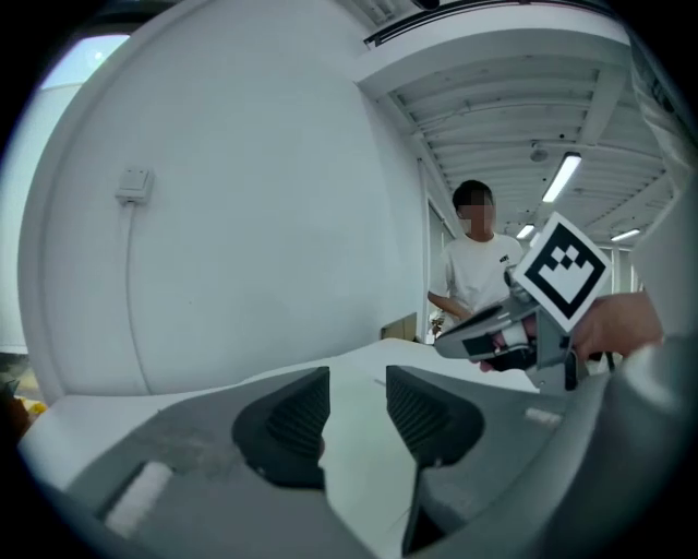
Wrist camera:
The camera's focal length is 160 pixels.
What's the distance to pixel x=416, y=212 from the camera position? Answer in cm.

Roughly 141.5 cm

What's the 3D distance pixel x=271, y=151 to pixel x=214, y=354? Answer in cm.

Roughly 66.4 cm

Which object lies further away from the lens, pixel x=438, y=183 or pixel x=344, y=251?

Pixel x=438, y=183

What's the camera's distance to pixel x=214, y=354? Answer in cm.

Roughly 35.4 cm

